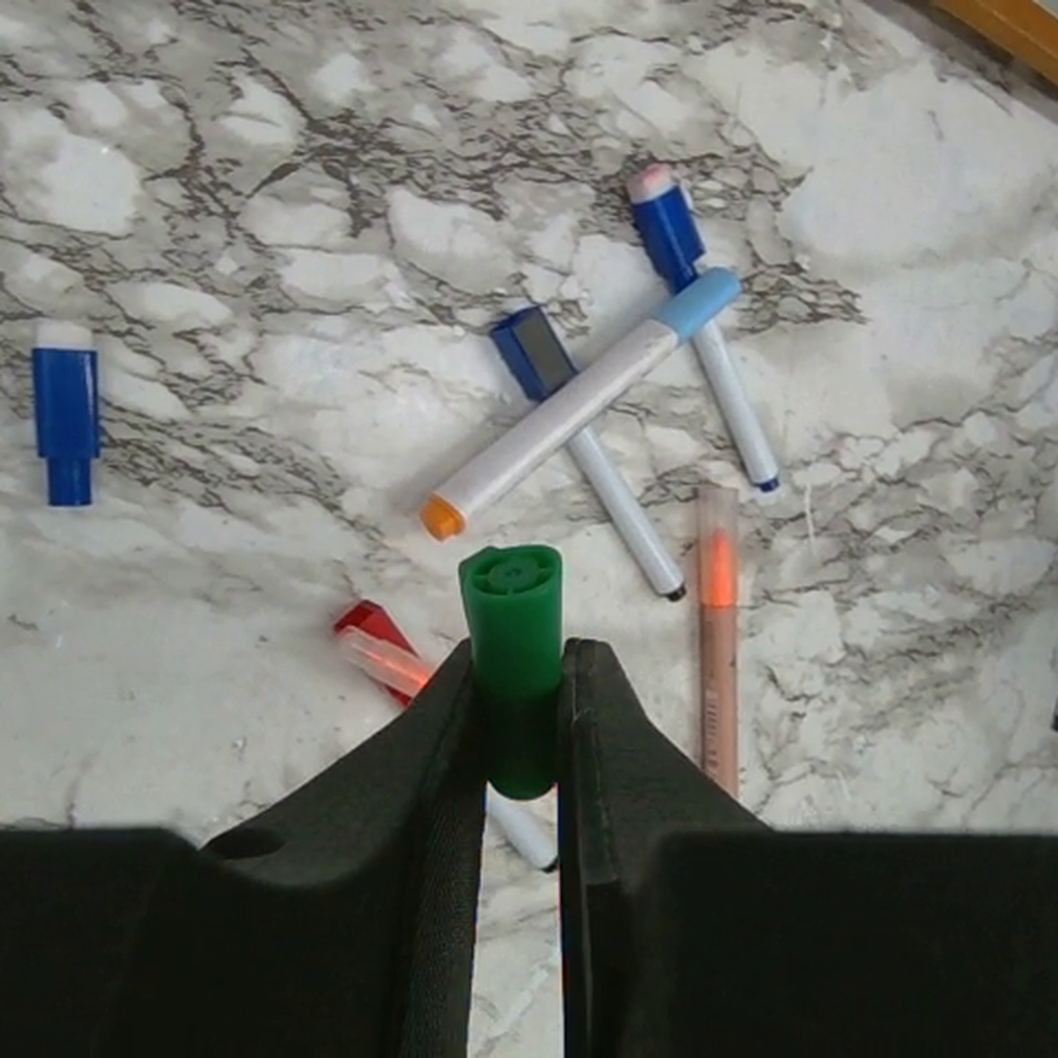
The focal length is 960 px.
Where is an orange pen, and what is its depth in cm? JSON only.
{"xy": [719, 589], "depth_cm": 31.5}
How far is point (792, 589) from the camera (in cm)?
34.5
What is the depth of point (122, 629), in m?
0.227
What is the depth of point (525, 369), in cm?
26.9
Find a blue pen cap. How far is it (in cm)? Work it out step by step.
Pixel: (62, 342)
Edge pixels: (61, 321), (71, 506)
Span in pixels = √((71 − 61)² + (506 − 321)²) = 185 px
Actual span ≈ 4.2 cm
Depth = focal length × actual span / span in pixels = 960 × 4.2 / 185 = 21.8 cm
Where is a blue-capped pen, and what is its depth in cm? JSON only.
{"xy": [660, 203], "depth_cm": 28.2}
